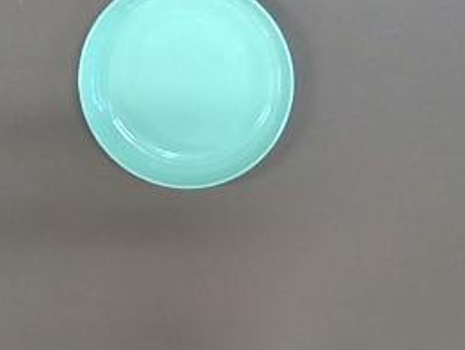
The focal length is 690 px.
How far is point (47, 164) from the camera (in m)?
0.681
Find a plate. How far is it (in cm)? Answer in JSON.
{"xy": [185, 70], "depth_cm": 65.0}
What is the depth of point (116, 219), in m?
0.689
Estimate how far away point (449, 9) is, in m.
0.629
